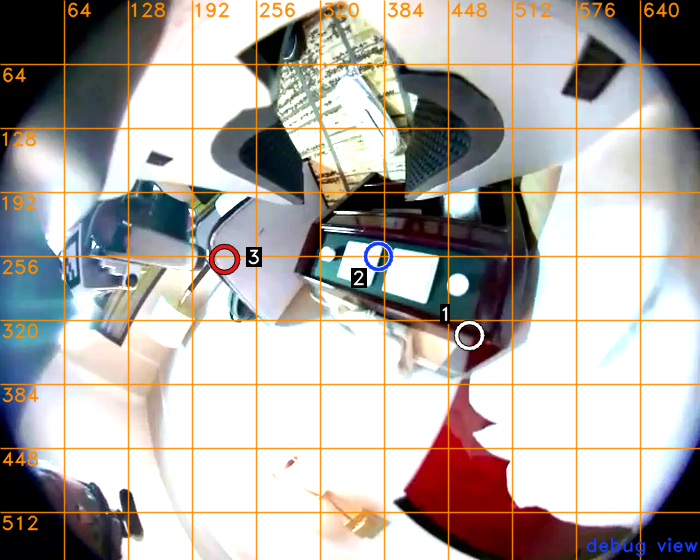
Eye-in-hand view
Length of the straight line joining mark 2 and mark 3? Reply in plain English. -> approx 57.9 cm
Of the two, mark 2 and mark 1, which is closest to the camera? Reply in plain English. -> Going with mark 1.
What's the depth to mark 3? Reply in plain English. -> It's 53.3 cm away.
